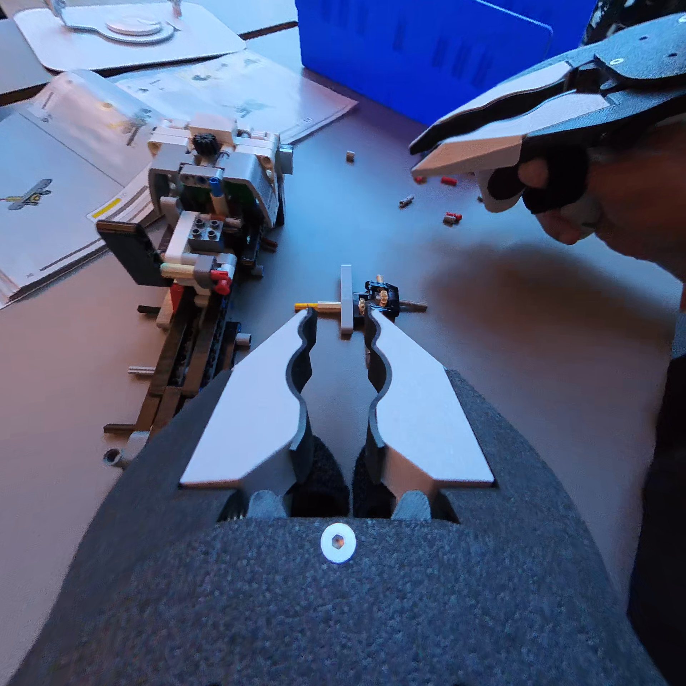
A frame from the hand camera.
- What's the depth of the point at <662, 357> in this frame?
- Close to 21.7 cm.
- I'd like the distance from the camera to the point at <568, 252>.
- About 26.2 cm.
- Depth to the point at <492, 46>, please.
- Somewhere near 25.6 cm.
- What distance is the point at <336, 331> from the camera at?
- Close to 19.4 cm.
- I'm trying to tell which is farther from the camera, the point at <132, 391> or the point at <200, 63>.
- The point at <200, 63>, I'd say.
- How far away from the viewer does the point at <428, 28> sit?
- Approximately 27.3 cm.
